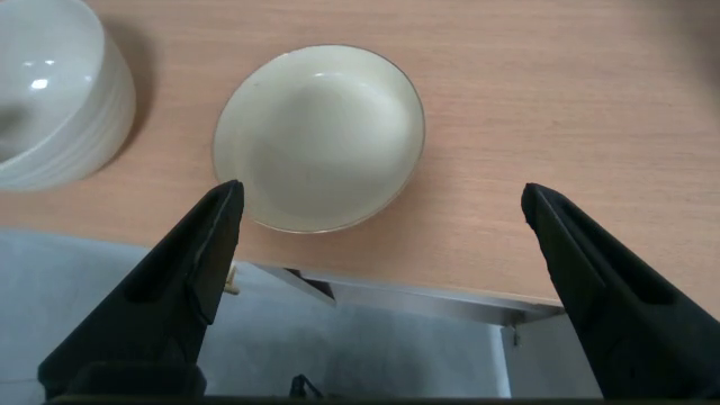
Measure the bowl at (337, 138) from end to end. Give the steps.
Physical size ~ 14.7 cm
Edge pixels: (214, 138), (423, 138)
Apparent size = 423 - 214 = 209 px
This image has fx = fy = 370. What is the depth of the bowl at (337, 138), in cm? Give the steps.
Depth = focal length * physical size / apparent size = 370 * 14.7 / 209 = 26.0 cm
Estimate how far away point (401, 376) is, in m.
0.886
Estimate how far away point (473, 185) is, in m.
0.241
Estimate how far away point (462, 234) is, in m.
0.228
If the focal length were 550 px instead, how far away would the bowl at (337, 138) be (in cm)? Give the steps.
Depth = focal length * physical size / apparent size = 550 * 14.7 / 209 = 38.7 cm
